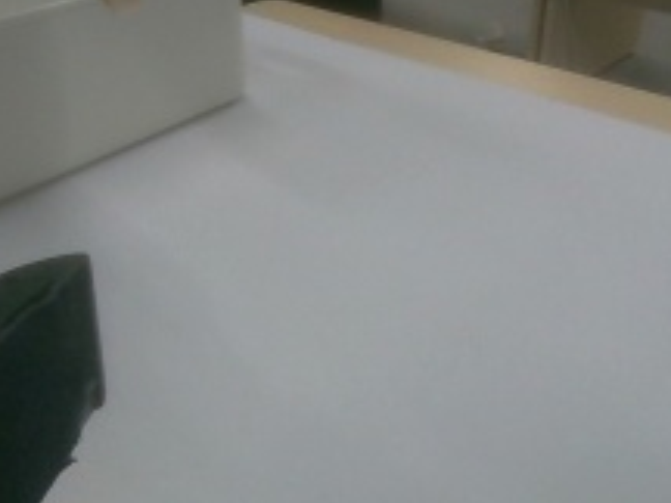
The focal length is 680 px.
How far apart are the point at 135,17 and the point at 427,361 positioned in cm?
25.4

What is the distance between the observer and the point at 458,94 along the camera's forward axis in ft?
1.471

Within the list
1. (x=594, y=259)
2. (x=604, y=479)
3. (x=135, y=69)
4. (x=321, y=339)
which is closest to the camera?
(x=604, y=479)

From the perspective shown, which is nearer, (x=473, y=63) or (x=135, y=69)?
(x=135, y=69)

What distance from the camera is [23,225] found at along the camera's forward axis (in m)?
0.353

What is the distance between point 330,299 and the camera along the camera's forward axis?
0.291 metres

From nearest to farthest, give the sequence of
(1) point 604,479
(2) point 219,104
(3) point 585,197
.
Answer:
(1) point 604,479 → (3) point 585,197 → (2) point 219,104

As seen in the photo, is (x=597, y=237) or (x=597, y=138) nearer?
(x=597, y=237)

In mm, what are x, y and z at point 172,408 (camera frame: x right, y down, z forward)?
(-59, 57, 249)

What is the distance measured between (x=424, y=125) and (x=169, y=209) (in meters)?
0.164

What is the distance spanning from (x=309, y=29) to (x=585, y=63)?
1.591 metres

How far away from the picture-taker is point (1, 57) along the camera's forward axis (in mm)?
334

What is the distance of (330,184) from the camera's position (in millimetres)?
367

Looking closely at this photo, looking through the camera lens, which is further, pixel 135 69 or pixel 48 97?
pixel 135 69

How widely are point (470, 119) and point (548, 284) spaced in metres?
0.159

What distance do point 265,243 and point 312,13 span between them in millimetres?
393

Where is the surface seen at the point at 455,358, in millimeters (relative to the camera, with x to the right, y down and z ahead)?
(46, 41, 259)

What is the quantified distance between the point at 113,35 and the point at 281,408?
0.239m

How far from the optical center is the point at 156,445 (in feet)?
0.774

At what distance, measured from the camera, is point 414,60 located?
0.540 m

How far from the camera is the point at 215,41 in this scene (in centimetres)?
42.1

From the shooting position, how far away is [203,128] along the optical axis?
42.7cm

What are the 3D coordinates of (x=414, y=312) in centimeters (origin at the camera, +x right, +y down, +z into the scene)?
(3.3, 2.5, 28.1)
